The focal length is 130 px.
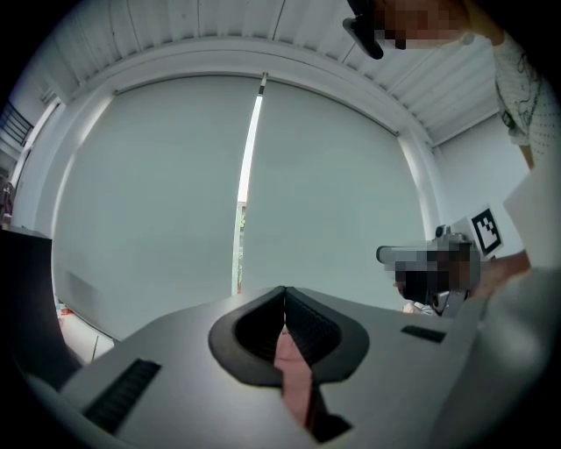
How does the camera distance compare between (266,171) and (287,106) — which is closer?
(266,171)

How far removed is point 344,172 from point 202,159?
2.800ft

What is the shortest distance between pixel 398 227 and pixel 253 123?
1332 millimetres

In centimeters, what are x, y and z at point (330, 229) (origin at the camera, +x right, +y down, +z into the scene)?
(26.7, 3.4, 71.4)

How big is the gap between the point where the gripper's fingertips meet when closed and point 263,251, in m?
0.511

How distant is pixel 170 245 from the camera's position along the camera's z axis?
49.2 centimetres

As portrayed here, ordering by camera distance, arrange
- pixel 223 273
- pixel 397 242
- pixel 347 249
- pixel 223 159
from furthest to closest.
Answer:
1. pixel 397 242
2. pixel 347 249
3. pixel 223 159
4. pixel 223 273

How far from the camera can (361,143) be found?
929 millimetres

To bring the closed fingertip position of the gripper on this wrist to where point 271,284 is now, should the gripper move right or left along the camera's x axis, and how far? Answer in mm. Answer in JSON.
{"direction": "left", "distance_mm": 59}

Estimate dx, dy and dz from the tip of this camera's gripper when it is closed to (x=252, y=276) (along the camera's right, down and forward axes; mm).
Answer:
(-146, 192, 464)

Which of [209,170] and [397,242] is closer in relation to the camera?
[209,170]

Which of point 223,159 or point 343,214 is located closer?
point 223,159

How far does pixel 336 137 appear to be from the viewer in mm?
854

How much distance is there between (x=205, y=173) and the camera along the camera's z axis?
580 mm

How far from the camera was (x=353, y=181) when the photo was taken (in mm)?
820

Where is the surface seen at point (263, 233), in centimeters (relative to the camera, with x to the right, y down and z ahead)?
(-8.9, 5.0, 61.7)

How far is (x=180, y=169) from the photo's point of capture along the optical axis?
54.7 cm

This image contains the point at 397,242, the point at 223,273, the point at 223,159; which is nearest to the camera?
the point at 223,273

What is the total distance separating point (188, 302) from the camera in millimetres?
472

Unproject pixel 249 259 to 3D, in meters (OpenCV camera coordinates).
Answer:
(-0.150, 0.164, 0.583)

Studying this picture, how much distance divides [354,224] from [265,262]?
585 millimetres

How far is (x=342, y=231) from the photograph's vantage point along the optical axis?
0.735m

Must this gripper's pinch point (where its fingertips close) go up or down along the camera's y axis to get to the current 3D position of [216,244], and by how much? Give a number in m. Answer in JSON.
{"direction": "down", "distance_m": 0.040}

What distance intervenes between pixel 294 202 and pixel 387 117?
1.619 meters

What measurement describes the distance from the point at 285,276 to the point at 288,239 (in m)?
0.181

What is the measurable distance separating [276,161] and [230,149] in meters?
0.261

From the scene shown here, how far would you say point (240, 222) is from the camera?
1.953 feet
